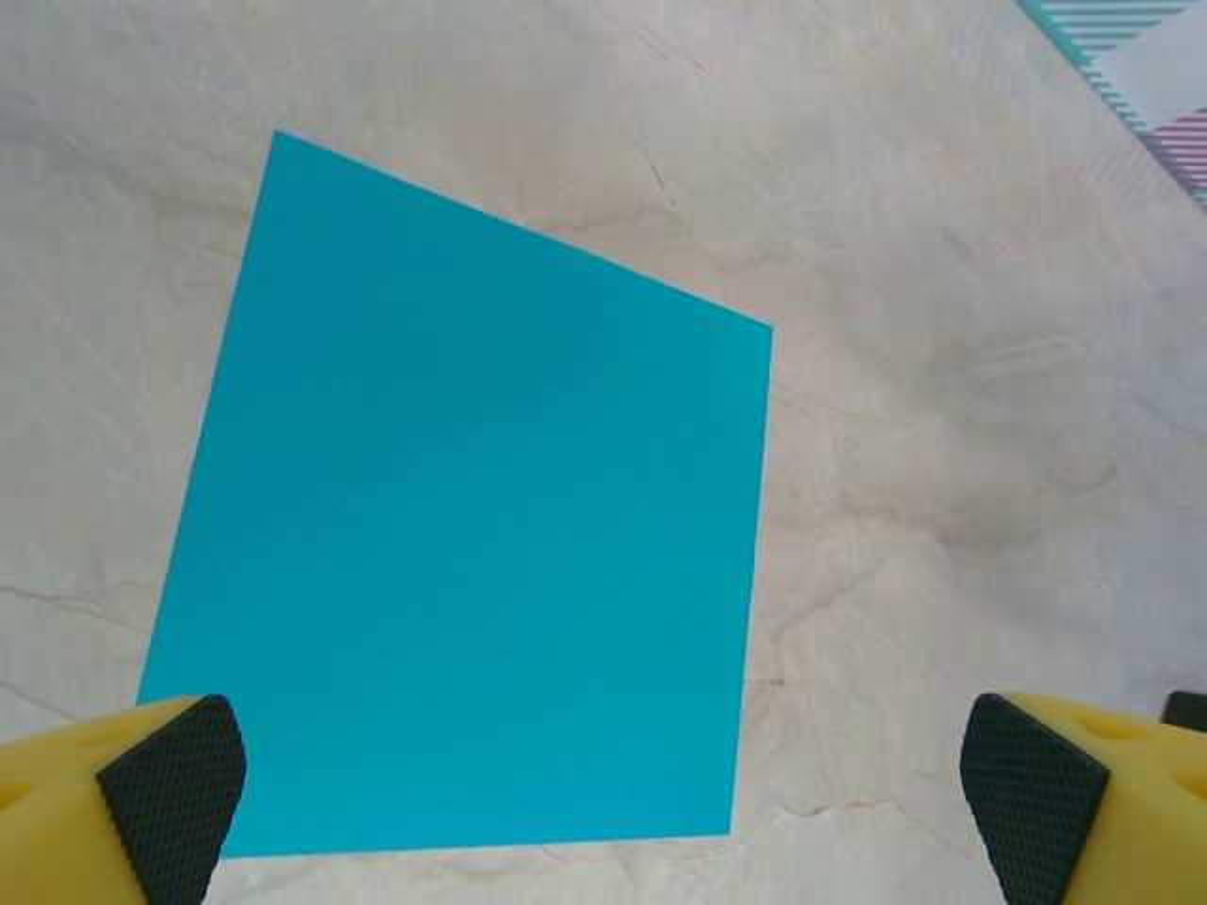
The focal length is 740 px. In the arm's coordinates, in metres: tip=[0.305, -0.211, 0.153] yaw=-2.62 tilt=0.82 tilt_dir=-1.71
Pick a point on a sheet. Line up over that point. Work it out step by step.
Sheet: at (472, 510)
Spot straight below the gripper: (329, 648)
Gap right in the image ≈ 0.041 m
Gap up in the image ≈ 0.040 m
Image right, in the arm's axes = (cos(yaw), sin(yaw)) = (cos(-2.62), sin(-2.62)) = (-0.867, -0.498)
Image up, in the arm's axes = (-sin(yaw), cos(yaw)) = (0.498, -0.867)
Move = gap right × image right + gap up × image up = 0.041 × (-0.867, -0.498) + 0.040 × (0.498, -0.867) = (-0.016, -0.055) m
New position = tip + move = (0.305, -0.211) + (-0.016, -0.055) = (0.289, -0.266) m
Distance to move = √((-0.016)² + (-0.055)²) = 0.057 m
Already lined up (within 0.02 m)? 0.057 ≥ 0.02, so no
